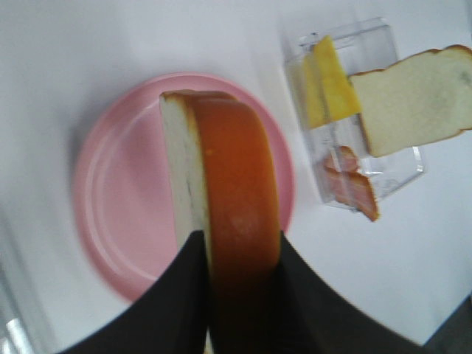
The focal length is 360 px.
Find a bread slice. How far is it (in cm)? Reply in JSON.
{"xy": [415, 101], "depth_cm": 40.9}
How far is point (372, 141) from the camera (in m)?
0.448
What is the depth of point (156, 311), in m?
0.073
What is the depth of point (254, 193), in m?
0.091
